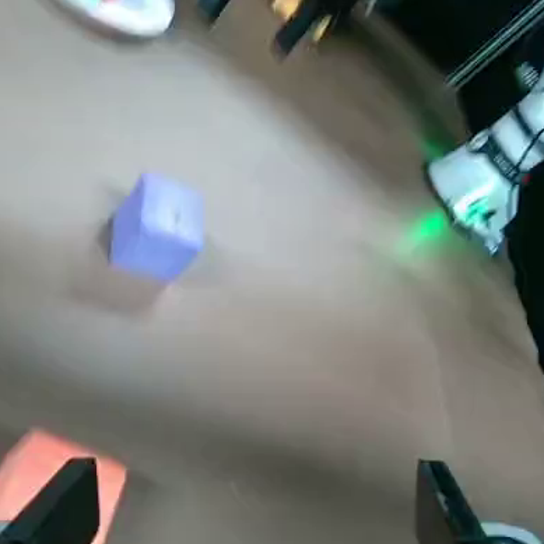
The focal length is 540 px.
Should you shift left or right to be lined up with the purple block at column 158, row 227?
A) right
B) left
=> B)
Should you shift left or right to be lined up with the orange block at column 32, row 464?
A) right
B) left
=> B)
How far above or below the gripper's pointing line is the purple block at column 158, row 227 in the wrist camera image?
A) 6.7 cm down
B) 6.7 cm up
=> B)
Give me the range from the camera to the purple block at column 158, row 227.
A) 44.8 cm
B) 24.9 cm
=> A)
